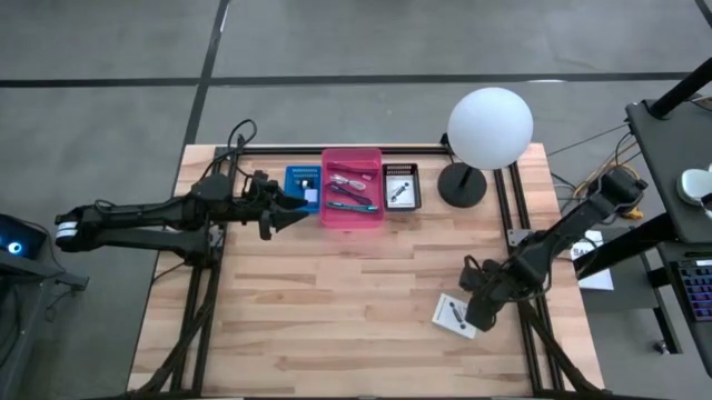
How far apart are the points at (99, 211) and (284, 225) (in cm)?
36.9
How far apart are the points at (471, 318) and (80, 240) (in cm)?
86.4
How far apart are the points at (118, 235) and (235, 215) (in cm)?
28.6
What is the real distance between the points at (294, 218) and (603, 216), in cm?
61.6
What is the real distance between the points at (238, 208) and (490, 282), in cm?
57.1
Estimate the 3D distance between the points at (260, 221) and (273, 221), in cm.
4.5
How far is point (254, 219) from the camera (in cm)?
77.3
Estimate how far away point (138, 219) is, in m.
0.723
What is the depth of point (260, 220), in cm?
69.9
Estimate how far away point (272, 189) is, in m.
0.864
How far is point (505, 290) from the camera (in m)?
0.749
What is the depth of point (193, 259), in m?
0.906
